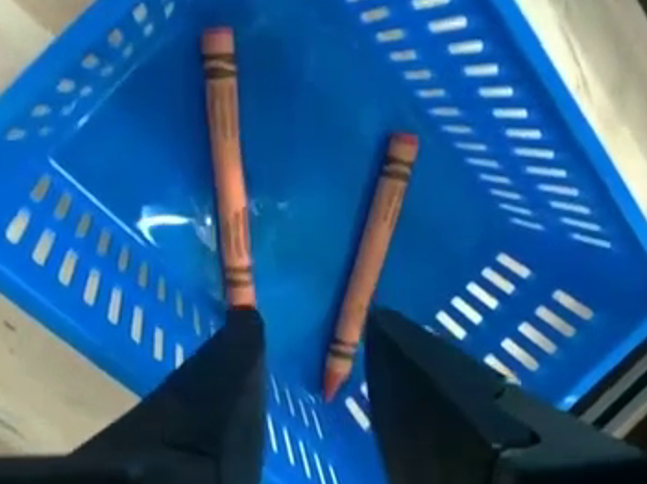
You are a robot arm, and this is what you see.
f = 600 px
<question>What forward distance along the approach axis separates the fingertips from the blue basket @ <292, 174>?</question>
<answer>Roughly 8.0 centimetres.</answer>
